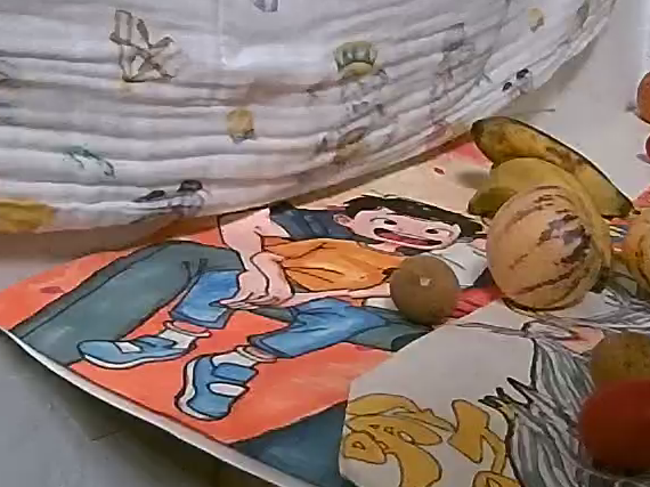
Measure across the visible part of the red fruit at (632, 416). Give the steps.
Real size ~ 2.8 cm
Opposite edges: (632, 379), (632, 472)
Apparent size = 472 - 379 = 93 px
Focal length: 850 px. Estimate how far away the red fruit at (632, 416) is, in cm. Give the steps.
Distance = focal length * real size / apparent size = 850 * 2.8 / 93 = 25.6 cm
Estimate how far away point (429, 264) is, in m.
0.34
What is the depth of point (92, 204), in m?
0.34
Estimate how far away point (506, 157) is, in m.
0.50
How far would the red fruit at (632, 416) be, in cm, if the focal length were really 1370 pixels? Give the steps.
Distance = focal length * real size / apparent size = 1370 * 2.8 / 93 = 41.2 cm
